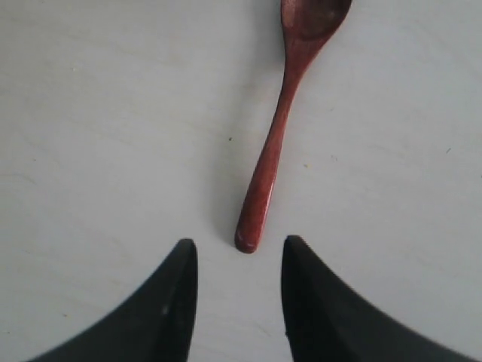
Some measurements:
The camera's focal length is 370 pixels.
Query: Quick sanity check: is the wooden spoon @ (310,22) closer than 9 inches to the end effector tips?
Result: Yes.
